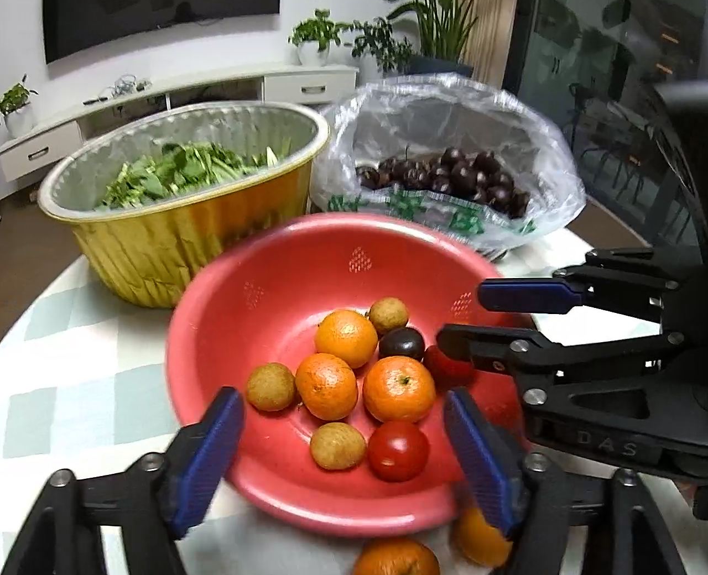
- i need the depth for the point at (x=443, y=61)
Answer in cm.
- 163.7 cm
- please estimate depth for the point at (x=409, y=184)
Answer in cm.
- 34.2 cm
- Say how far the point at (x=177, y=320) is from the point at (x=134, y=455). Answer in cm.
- 8.7 cm
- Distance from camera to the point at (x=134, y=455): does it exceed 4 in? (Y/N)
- Y
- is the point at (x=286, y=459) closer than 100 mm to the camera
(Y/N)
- N
